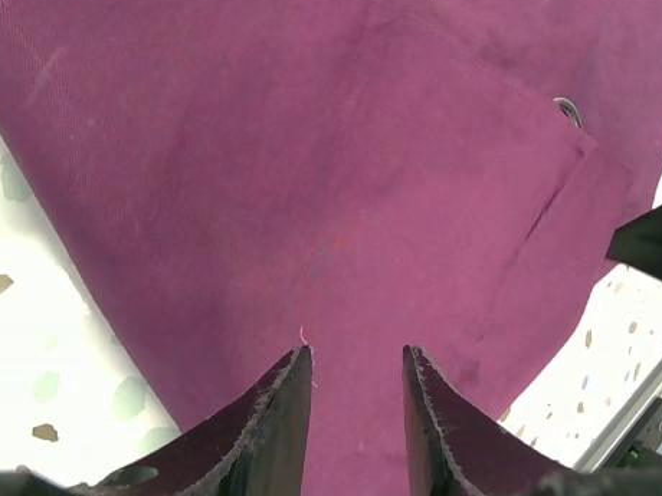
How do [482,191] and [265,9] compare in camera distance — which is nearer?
[265,9]

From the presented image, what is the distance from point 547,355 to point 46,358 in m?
0.28

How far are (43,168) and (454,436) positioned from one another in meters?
0.16

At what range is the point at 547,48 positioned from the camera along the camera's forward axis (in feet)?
1.14

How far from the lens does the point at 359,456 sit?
0.26 metres

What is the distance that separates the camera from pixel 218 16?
21.6 centimetres

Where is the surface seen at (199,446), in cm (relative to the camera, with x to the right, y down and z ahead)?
(-1.9, 2.9, 8.4)

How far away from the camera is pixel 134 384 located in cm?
23.0

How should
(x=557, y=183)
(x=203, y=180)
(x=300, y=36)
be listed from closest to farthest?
(x=203, y=180) < (x=300, y=36) < (x=557, y=183)

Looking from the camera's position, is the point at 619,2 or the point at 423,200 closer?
the point at 423,200

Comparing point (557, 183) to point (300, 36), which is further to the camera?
point (557, 183)

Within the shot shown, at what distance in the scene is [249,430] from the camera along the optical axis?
0.09 m

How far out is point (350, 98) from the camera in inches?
9.30

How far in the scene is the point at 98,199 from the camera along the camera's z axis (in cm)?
19.7

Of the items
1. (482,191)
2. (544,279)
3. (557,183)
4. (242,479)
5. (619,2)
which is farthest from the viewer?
(619,2)

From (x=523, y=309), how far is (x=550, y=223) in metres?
0.05

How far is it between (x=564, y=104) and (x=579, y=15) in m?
0.06

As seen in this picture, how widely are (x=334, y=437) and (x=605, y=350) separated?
1.226 ft

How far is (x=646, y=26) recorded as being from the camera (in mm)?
426

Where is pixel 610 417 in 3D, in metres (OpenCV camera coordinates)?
(0.297, 0.181, 0.563)

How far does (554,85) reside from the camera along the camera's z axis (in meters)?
0.36

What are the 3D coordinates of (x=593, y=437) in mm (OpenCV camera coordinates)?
(269, 195, 544)

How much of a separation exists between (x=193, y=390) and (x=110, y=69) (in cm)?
11.8
